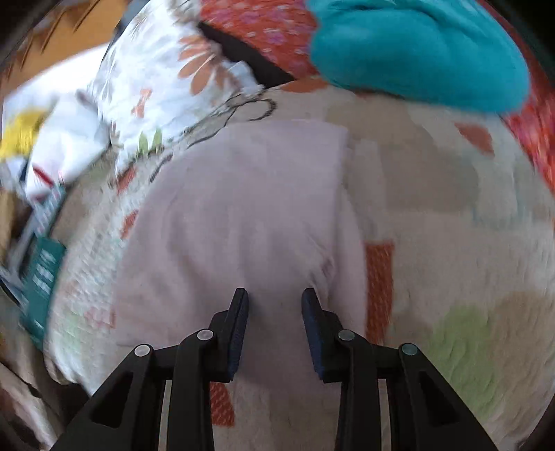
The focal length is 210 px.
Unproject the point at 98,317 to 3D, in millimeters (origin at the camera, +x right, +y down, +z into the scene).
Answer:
(-276, 124, 232)

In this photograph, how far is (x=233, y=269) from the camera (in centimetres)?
13.2

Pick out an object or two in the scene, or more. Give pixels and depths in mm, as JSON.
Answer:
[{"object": "heart-print quilt", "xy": [434, 215], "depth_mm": 137}]

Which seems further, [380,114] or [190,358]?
[380,114]

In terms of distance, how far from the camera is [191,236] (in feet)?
0.511

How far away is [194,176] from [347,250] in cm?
16.5

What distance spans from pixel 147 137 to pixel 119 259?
28.3 cm

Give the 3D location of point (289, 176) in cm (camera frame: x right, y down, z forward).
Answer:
(1.2, -4.8, 15.9)

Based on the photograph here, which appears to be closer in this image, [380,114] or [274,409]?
[274,409]

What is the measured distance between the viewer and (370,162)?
0.599 feet

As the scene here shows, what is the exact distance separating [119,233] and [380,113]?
0.457 meters

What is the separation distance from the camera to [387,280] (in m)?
0.130

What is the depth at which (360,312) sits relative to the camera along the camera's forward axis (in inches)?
4.23

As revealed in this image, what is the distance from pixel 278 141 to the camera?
190 millimetres

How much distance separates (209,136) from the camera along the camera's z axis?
0.327 meters

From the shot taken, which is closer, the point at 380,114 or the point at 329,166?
the point at 329,166

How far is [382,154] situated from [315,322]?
178 mm

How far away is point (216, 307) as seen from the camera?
11.9cm
